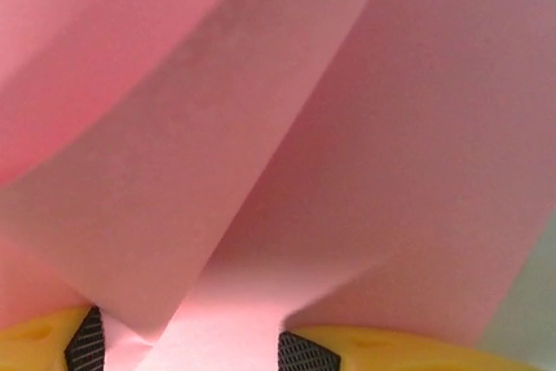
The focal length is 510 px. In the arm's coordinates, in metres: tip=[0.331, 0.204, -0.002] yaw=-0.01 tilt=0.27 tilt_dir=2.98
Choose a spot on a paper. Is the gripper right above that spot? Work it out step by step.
Paper: pixel (140, 116)
Spot straight below the gripper: (207, 330)
Gap right in the picture ≈ -0.007 m
Gap up in the picture ≈ 0.044 m
Picture right, in the arm's axes = (cos(yaw), sin(yaw)) = (cos(-0.01), sin(-0.01)) = (1.000, -0.010)
Picture up, in the arm's axes = (-sin(yaw), cos(yaw)) = (0.010, 1.000)
Move = gap right × picture right + gap up × picture up = -0.007 × (1.000, -0.010) + 0.044 × (0.010, 1.000) = (-0.007, 0.044) m
Goal = tip + move = (0.331, 0.204) + (-0.007, 0.044) = (0.324, 0.248) m
Distance to move = √((-0.007)² + 0.044²) = 0.045 m
Lined up (within 0.02 m)? 0.045 ≥ 0.02, so no
